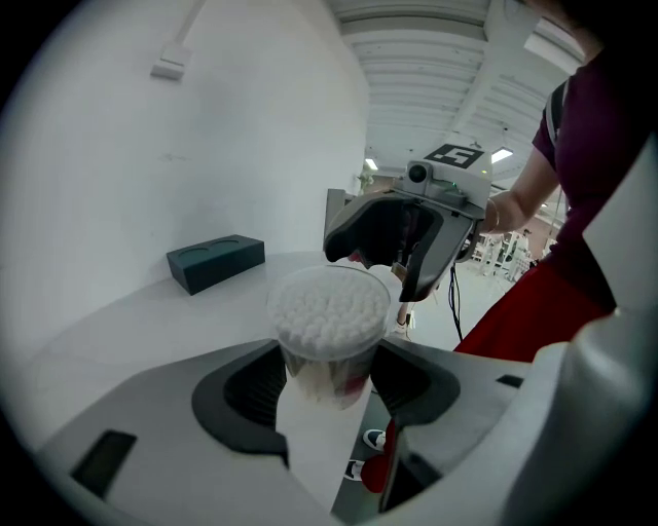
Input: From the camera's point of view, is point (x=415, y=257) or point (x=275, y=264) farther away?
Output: point (x=275, y=264)
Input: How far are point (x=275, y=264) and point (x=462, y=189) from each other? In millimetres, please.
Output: 472 millimeters
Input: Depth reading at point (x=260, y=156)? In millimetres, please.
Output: 494 millimeters
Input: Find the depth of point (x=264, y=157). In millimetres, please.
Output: 514 millimeters
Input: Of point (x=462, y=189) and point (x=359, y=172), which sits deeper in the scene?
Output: point (x=359, y=172)
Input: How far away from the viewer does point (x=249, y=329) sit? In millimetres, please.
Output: 236 millimeters
